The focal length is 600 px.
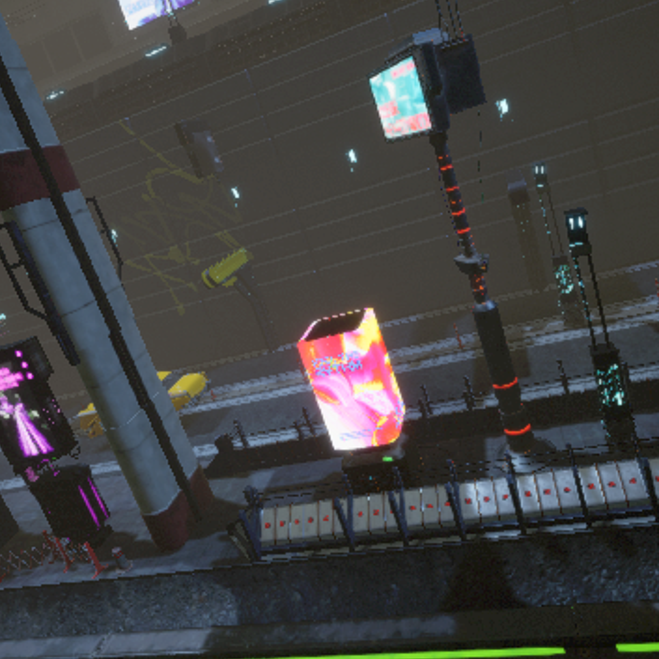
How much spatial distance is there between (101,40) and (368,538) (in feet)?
131

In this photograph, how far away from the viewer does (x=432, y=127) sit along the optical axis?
423 inches

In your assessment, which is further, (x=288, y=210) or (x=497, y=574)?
(x=288, y=210)

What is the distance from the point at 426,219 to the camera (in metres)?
24.5

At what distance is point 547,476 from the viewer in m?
12.3

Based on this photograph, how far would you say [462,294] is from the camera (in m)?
25.6

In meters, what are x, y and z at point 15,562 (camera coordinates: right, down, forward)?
(-9.02, 6.65, 17.40)

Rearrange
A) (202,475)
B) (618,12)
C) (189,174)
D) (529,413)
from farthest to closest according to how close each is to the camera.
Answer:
(189,174)
(618,12)
(202,475)
(529,413)

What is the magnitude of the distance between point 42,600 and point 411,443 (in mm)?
10485

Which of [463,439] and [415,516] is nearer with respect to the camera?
[415,516]

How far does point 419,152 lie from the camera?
2376cm

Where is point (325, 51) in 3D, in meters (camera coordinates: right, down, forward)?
(-0.16, -10.95, 22.89)

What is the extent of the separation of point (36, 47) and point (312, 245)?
30.1 meters

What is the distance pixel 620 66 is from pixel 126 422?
2038 centimetres

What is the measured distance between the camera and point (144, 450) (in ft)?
48.1

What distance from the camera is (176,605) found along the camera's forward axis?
14400 millimetres

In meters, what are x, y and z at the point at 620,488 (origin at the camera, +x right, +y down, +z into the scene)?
(5.58, 3.01, 11.70)

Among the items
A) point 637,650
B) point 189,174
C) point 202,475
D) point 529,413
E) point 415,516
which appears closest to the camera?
point 637,650

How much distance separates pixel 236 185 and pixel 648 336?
17.2 m

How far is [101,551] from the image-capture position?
1647 centimetres

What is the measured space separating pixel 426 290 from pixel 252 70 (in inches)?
460

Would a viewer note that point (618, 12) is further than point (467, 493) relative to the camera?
Yes

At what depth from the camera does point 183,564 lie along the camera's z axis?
580 inches
